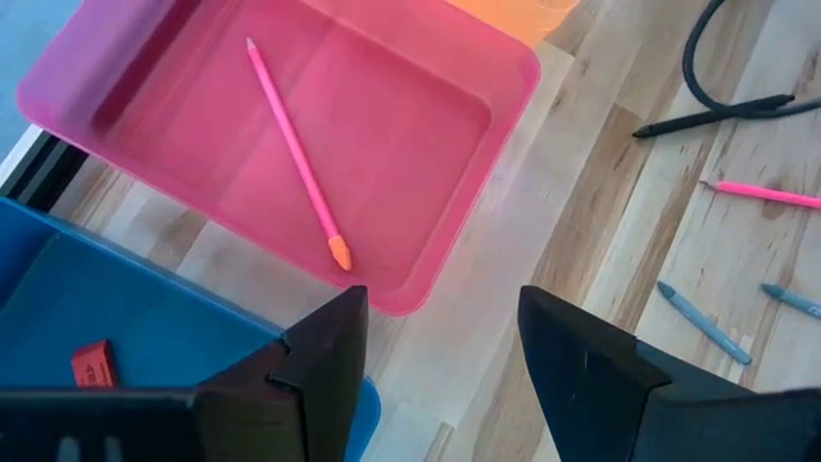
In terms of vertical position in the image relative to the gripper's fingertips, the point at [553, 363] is further down.
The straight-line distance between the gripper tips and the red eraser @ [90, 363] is 274 mm.
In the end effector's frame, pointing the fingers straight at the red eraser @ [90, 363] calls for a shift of 218 mm left and 113 mm down.
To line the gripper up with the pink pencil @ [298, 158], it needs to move 94 mm left.
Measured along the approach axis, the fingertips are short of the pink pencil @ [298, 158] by 203 mm.
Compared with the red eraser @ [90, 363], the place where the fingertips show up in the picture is higher.
